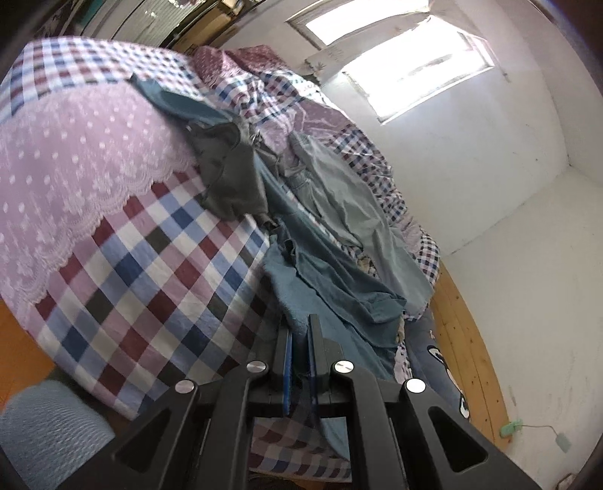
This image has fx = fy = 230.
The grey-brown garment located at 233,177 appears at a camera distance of 0.308 m.
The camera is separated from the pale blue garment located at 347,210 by 0.885 m.
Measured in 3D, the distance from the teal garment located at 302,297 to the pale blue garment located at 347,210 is 0.601 m.
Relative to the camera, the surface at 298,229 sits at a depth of 0.523 m.
